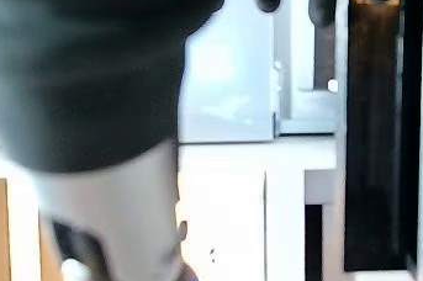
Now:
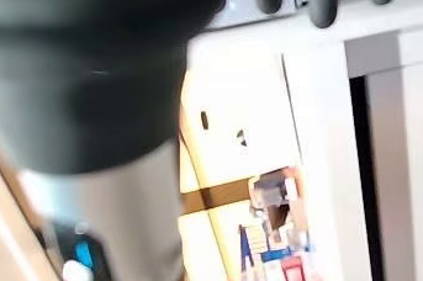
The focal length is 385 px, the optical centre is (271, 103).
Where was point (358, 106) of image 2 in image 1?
[311, 234]
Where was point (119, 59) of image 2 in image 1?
on the gripper
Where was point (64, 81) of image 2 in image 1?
on the gripper
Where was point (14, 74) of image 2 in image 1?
on the gripper
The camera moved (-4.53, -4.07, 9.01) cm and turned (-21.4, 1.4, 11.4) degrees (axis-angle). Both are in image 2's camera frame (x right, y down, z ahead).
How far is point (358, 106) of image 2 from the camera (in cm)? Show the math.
In image 1: (311, 234)
Lens distortion: small
Without the rotation = (311, 234) rotated by (21.4, -1.4, -11.4) degrees = (310, 77)
Disparity in x = 310 - 358 = -48 px
Pixels from centre = 310 - 271 = 39 px
Depth = (focal length * move right - pixels from centre * move ahead) / disparity = (385 * (-4.53) - 39 * 9.01) / (-48) = (-1744.05 - 351.39) / (-48) = -2095.44 / (-48) = 43.7 cm
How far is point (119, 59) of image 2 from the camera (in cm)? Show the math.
In image 1: it moves with the camera, so can't triangulate
Estimated depth: about 5.9 cm
